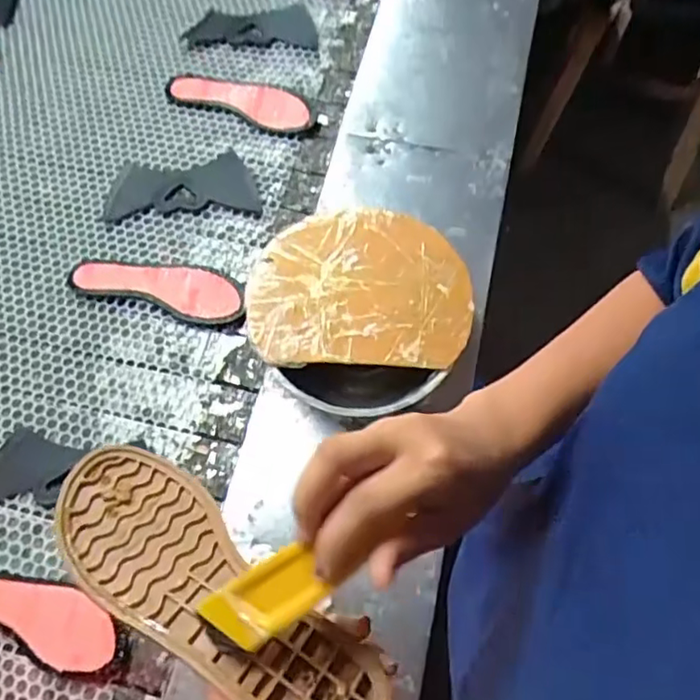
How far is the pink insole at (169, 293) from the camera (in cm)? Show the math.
Opposite edges: (72, 269), (243, 307)
True size across the view ≈ 22.9 cm
Apparent size = √((243 − 72)² + (307 − 269)²) = 175 px
Focal length ≈ 610 px
Distance = focal length × true size ÷ apparent size = 610 × 22.9 ÷ 175 = 79.8 cm
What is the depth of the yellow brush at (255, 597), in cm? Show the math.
Opposite edges: (208, 624), (313, 554)
True size across the view ≈ 6.4 cm
Apparent size = √((313 − 208)² + (624 − 554)²) = 126 px
Distance = focal length × true size ÷ apparent size = 610 × 6.4 ÷ 126 = 31.0 cm
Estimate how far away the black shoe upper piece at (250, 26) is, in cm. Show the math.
Opposite edges: (181, 36), (318, 38)
True size across the view ≈ 23.1 cm
Apparent size = √((318 − 181)² + (38 − 36)²) = 137 px
Distance = focal length × true size ÷ apparent size = 610 × 23.1 ÷ 137 = 102.9 cm
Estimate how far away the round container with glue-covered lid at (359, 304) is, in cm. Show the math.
Opposite edges: (244, 295), (472, 295)
True size across the view ≈ 26.1 cm
Apparent size = 472 − 244 = 228 px
Distance = focal length × true size ÷ apparent size = 610 × 26.1 ÷ 228 = 69.8 cm
